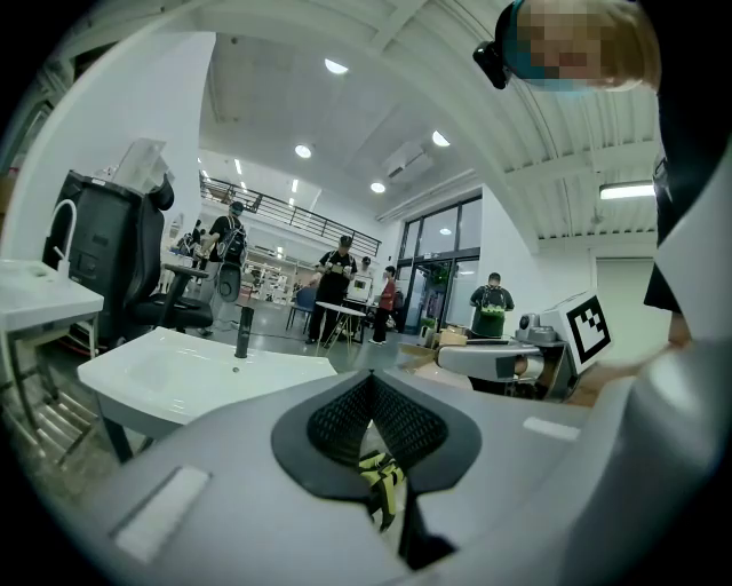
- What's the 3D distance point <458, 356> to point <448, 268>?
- roughly 511.4cm
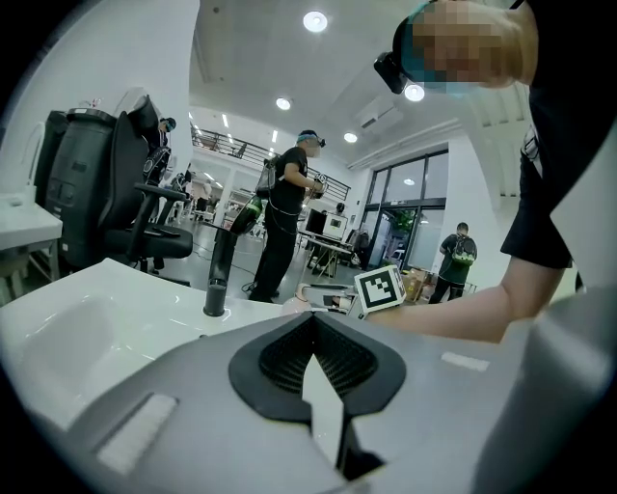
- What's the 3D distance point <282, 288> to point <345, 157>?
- roughly 696.8cm
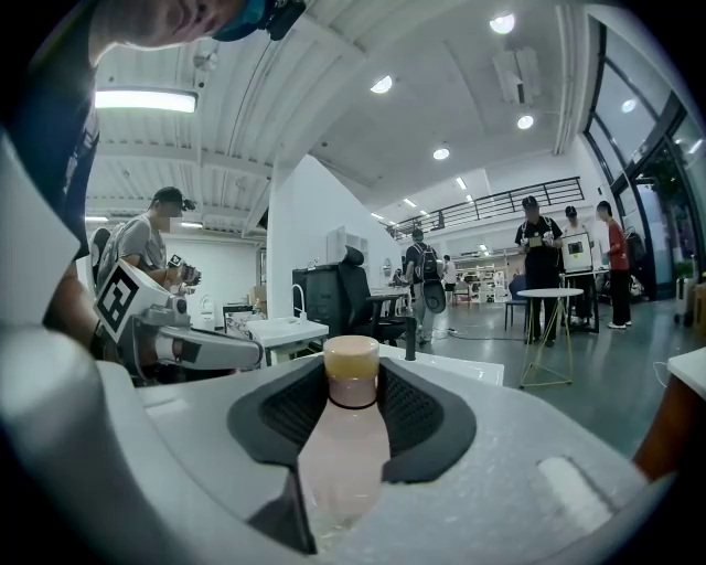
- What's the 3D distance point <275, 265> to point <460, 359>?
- roughly 213.8cm
